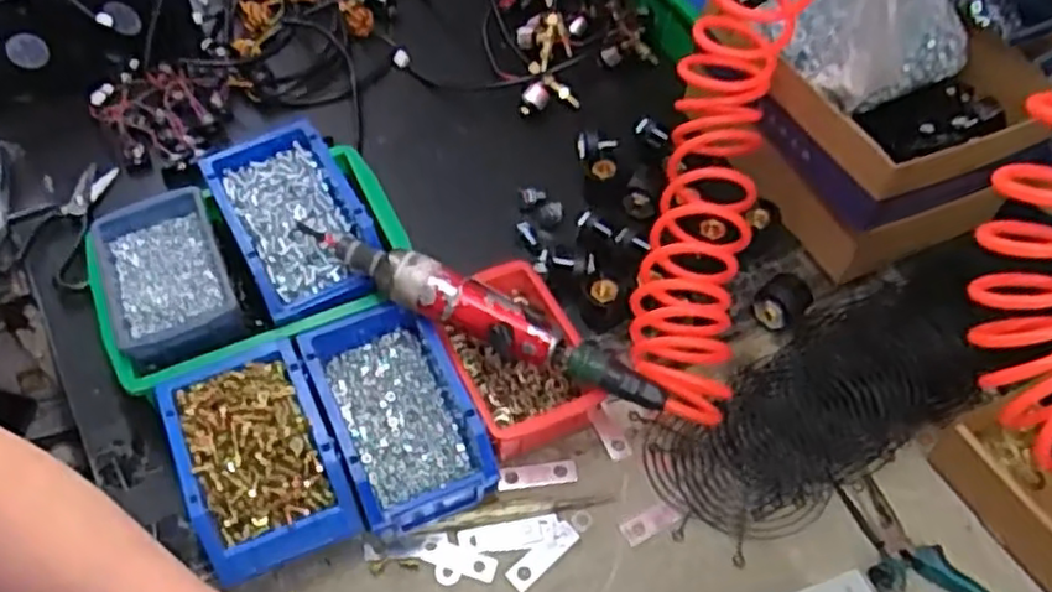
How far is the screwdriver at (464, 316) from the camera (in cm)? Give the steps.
Edge pixels: (296, 223), (664, 406)
Real size parallel to the image plane ≈ 30.7 cm
Size in pixels = √((664 − 296)² + (406 − 223)²) = 411 px
Focal length ≈ 850 px
Distance from the camera = focal length × real size ÷ size in pixels = 850 × 30.7 ÷ 411 = 63.5 cm
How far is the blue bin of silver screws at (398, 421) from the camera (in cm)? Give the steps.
Edge pixels: (362, 312), (442, 518)
Real size parallel to the image plane ≈ 16.8 cm
Size in pixels = √((442 − 362)² + (518 − 312)²) = 221 px
Distance from the camera = focal length × real size ÷ size in pixels = 850 × 16.8 ÷ 221 = 64.6 cm
